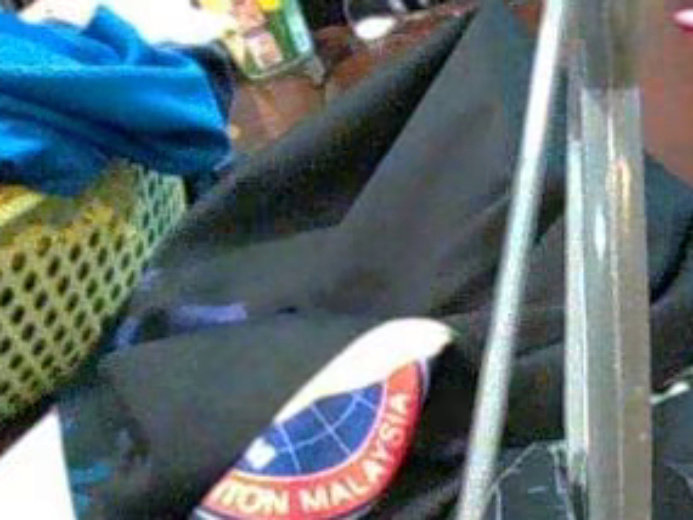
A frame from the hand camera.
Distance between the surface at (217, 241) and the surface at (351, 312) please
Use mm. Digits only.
75
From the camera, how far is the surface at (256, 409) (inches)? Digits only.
9.2
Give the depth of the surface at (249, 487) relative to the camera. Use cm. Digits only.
20.6
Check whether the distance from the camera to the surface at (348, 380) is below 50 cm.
Yes
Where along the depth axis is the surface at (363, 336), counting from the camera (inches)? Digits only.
9.0
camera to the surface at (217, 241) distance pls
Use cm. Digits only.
32.8
